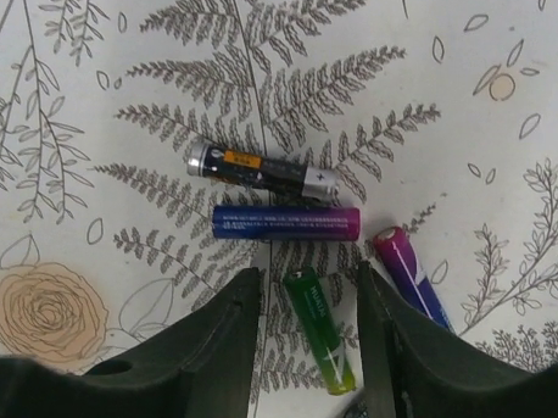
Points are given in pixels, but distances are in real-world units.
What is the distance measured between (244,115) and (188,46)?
0.024 metres

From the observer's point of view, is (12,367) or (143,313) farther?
(143,313)

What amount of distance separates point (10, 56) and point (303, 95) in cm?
8.4

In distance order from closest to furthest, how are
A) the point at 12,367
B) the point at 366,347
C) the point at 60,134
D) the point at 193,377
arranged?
the point at 12,367 → the point at 193,377 → the point at 366,347 → the point at 60,134

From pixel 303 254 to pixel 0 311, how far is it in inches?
4.04

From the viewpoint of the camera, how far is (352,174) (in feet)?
0.464

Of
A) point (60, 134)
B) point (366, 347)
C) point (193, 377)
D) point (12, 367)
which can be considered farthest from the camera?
point (60, 134)

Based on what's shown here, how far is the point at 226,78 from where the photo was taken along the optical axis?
0.450 ft

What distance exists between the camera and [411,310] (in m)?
0.105

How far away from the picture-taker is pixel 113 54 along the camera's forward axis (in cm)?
13.8

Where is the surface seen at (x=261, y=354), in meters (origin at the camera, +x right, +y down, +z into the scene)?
(-0.006, 0.049, 0.160)

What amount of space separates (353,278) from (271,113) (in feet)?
0.187

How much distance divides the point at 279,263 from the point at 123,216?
5.0cm

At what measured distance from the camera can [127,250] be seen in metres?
0.154

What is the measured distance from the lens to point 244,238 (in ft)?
0.464

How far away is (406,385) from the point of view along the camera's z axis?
0.225 feet

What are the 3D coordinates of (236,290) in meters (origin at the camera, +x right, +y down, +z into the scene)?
(-0.010, 0.021, 0.121)

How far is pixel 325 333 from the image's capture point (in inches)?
5.86

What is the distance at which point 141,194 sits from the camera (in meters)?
0.148

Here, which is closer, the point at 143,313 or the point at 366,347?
the point at 366,347

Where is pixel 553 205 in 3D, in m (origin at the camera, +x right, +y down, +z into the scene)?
(0.084, -0.001, 0.139)

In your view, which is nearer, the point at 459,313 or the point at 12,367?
the point at 12,367

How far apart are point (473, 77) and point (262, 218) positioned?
0.236 ft
